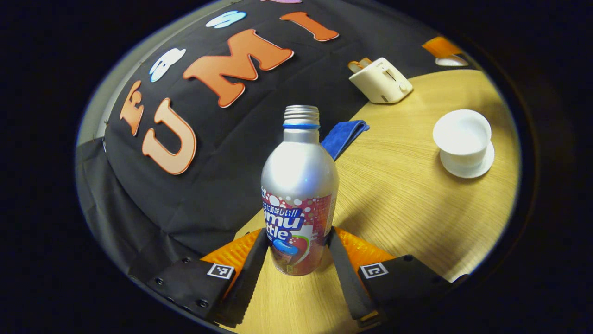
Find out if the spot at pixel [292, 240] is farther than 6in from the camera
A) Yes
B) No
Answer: B
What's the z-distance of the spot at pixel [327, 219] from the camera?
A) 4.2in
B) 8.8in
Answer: A
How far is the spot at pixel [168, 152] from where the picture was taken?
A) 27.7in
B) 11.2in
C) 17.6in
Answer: C
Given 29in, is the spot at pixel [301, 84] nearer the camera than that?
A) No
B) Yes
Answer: B
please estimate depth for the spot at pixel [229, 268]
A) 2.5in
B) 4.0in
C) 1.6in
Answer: A
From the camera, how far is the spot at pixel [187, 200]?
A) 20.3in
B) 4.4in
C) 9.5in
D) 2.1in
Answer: A
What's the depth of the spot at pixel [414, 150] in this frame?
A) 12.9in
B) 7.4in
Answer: B
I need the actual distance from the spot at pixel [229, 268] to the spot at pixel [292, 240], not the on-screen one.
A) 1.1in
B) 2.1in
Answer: B
